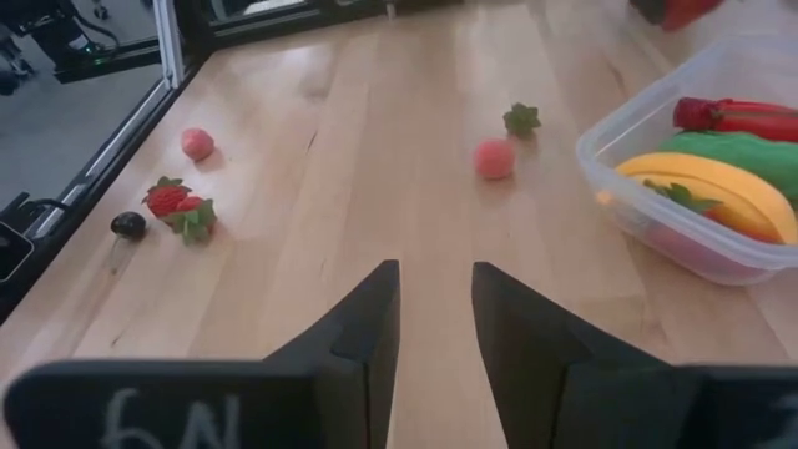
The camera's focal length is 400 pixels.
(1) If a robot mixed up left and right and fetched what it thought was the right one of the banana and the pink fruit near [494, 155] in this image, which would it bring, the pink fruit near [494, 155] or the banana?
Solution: The pink fruit.
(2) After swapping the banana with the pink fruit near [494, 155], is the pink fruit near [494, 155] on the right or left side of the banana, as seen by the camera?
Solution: Right.
